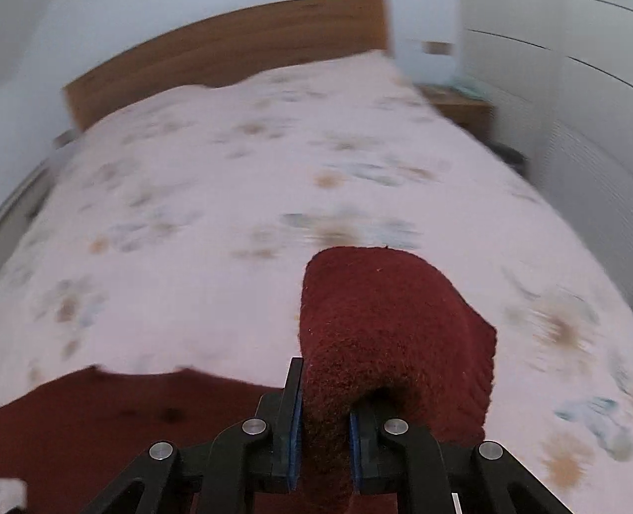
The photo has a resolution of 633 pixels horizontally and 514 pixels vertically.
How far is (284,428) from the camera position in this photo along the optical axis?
2.87 inches

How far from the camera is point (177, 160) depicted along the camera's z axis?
86.7 cm

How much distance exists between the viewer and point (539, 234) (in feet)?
1.446

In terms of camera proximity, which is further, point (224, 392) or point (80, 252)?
point (80, 252)

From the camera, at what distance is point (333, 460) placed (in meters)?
0.082

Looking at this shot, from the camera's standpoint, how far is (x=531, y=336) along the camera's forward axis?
1.037 feet

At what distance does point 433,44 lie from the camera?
141.2cm

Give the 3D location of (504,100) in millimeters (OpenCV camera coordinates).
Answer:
(958, -849, 1234)

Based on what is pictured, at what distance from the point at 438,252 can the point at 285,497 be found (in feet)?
1.262

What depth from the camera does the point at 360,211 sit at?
1.754 ft

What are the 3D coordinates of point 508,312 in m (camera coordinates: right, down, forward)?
(0.256, 0.068, 0.347)

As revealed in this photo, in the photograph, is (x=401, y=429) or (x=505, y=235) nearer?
(x=401, y=429)

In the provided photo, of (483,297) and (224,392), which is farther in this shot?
(483,297)

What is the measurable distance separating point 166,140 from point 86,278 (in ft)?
2.012

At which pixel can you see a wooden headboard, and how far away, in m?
[234,46], 1.229 m

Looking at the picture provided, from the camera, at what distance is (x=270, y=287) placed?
1.442 feet

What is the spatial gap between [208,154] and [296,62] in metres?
0.833

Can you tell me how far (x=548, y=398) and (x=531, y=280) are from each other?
18.4 cm
